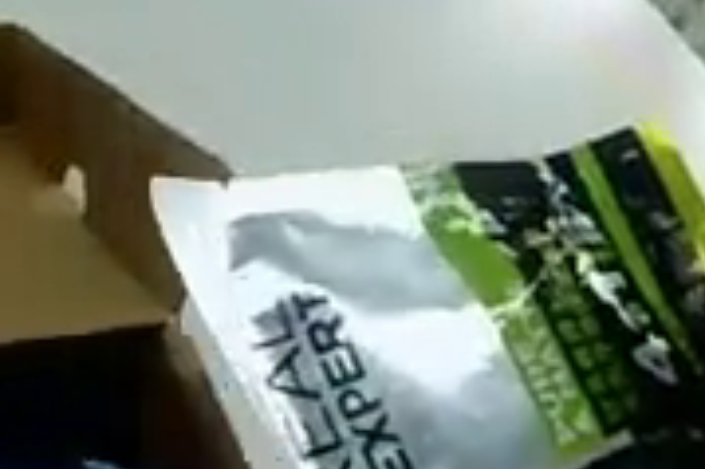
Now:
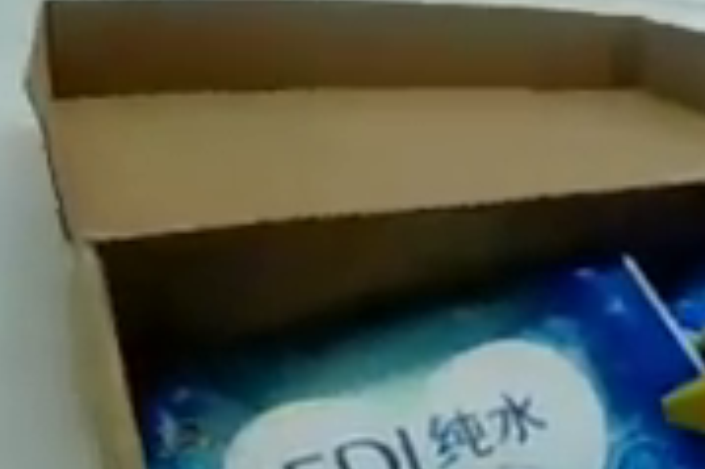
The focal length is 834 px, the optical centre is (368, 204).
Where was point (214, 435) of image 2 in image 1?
out of view
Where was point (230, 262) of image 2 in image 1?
out of view
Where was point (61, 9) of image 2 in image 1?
out of view
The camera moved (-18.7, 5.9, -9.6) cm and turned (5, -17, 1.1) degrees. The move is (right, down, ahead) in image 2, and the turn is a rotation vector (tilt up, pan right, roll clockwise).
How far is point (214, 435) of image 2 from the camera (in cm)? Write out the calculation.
In image 1: out of view, so can't triangulate
Depth by eye ≈ 21.7 cm
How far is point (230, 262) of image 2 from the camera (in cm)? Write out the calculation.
In image 1: out of view, so can't triangulate
Depth by eye ≈ 20.4 cm
